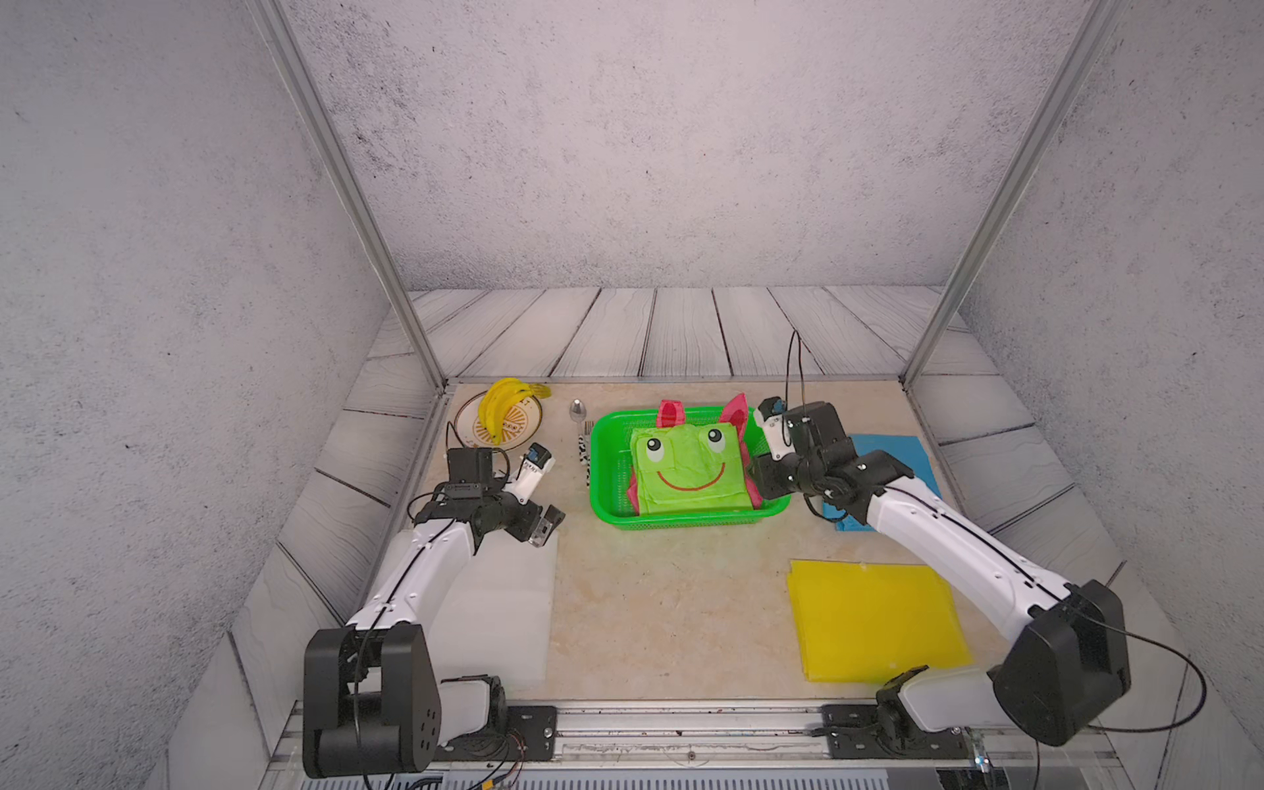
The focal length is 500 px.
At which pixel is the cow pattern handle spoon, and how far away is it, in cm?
(579, 411), 115.9 cm
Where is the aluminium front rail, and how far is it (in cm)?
(763, 732), 75.7 cm
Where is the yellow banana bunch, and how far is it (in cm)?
(503, 394), 112.3 cm
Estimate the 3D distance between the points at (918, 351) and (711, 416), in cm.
55.2
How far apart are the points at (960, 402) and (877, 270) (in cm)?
44.2
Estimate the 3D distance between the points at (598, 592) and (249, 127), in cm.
87.7
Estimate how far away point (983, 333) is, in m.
1.003
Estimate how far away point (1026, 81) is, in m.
0.791
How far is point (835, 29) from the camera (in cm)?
74.2
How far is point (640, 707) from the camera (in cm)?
77.9
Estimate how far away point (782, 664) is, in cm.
81.5
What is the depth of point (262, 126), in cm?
71.2
